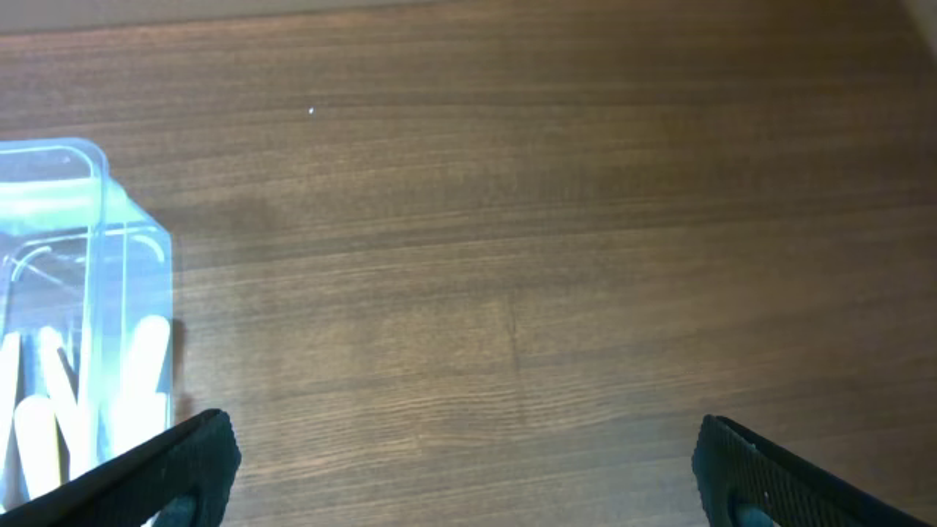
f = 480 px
How far is the container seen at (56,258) laterally from where the fingertips are (millimetres)? -> 292 millimetres left
Along the approach axis only, how far from the fingertips to the container (millimetres)? -> about 231 millimetres
